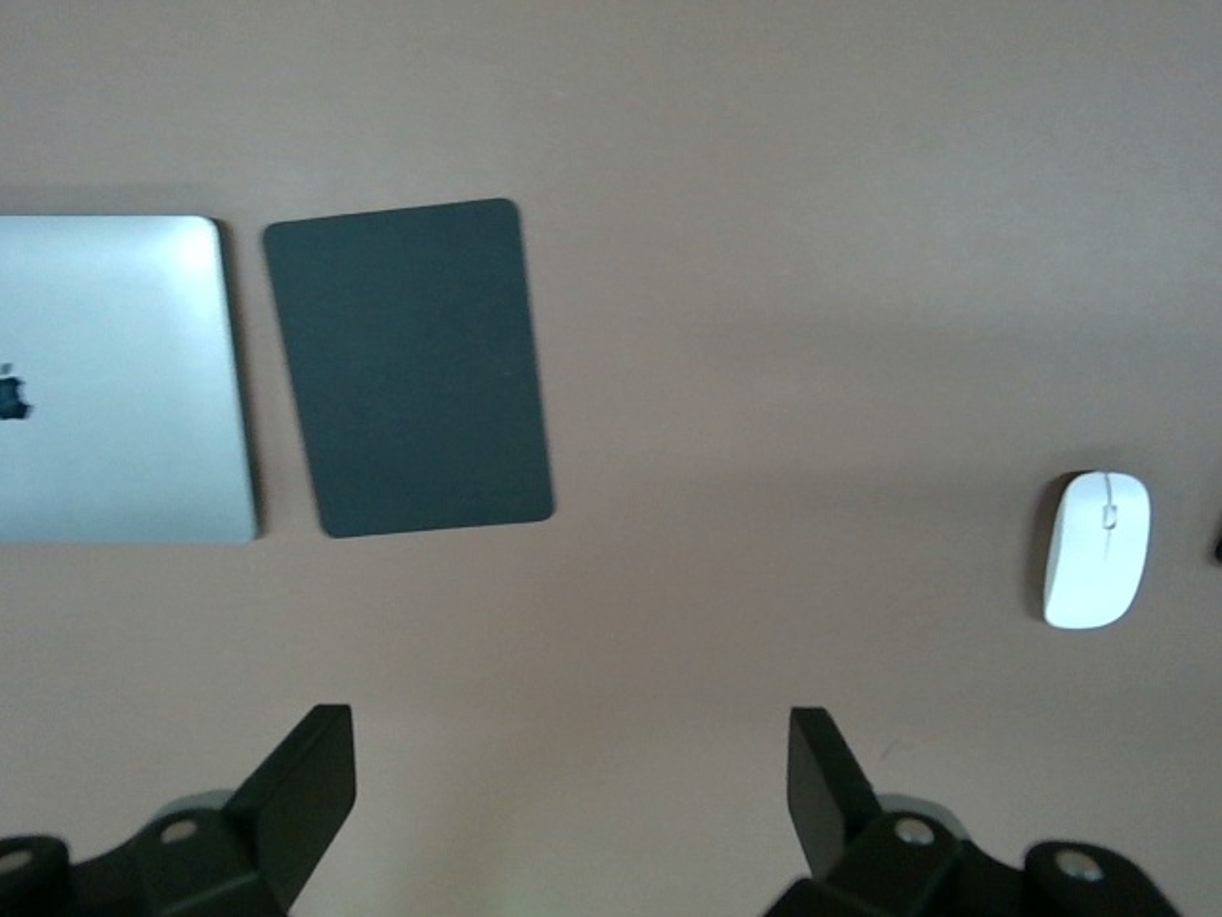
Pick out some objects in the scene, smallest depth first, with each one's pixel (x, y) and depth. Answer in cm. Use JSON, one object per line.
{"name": "dark mouse pad", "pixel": [409, 341], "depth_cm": 47.1}
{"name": "silver laptop", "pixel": [121, 417], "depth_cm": 47.8}
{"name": "white computer mouse", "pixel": [1100, 539], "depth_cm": 48.1}

